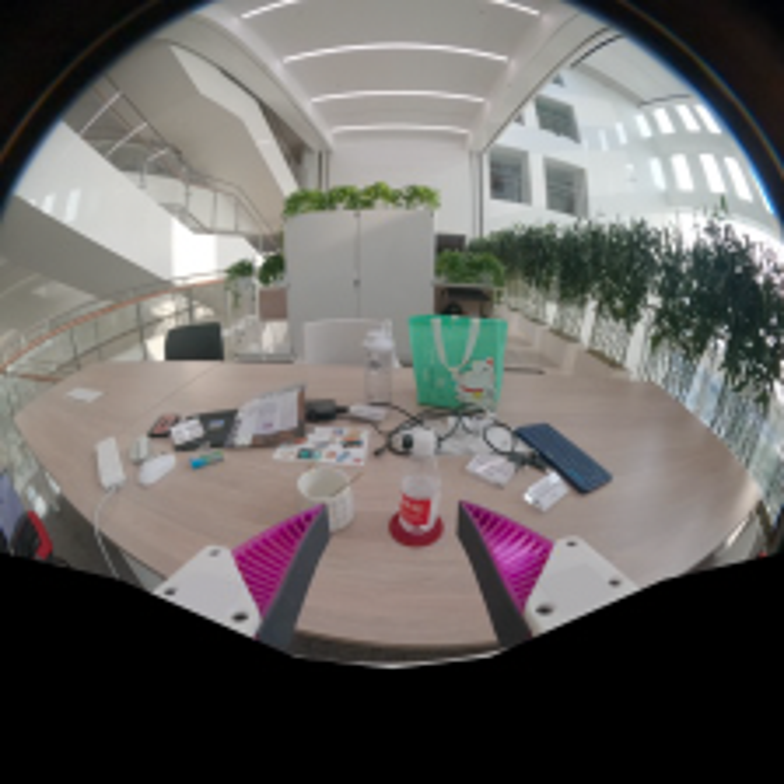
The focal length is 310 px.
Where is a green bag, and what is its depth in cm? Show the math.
Pixel: (460, 362)
Opposite edges: (414, 362), (502, 362)
Size in pixels = 502 - 414 = 88 px
Actual size: about 24.0 cm
Distance = focal length * actual size / size in pixels = 310 * 24.0 / 88 = 84.5 cm
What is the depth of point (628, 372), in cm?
229.1
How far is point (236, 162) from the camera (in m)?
3.779
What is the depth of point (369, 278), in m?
2.920
